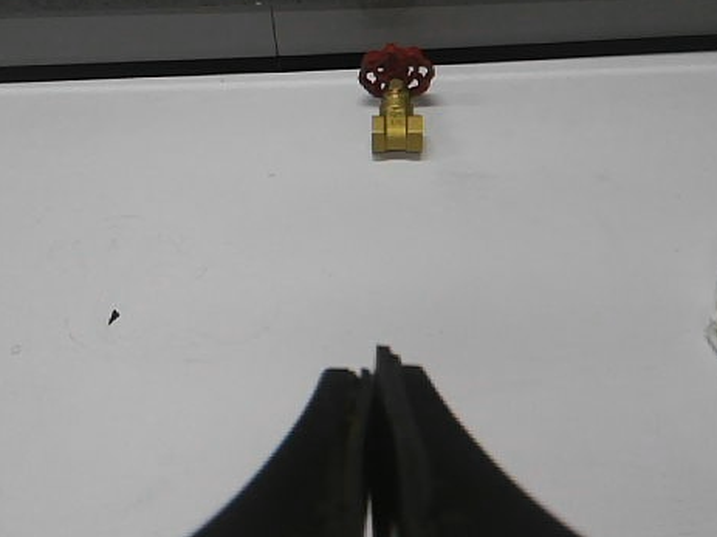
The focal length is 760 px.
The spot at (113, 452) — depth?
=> About 368 millimeters.
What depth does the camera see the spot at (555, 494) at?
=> About 344 millimeters.
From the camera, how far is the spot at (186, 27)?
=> About 543 millimeters.
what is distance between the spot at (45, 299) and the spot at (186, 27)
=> About 227 millimeters.
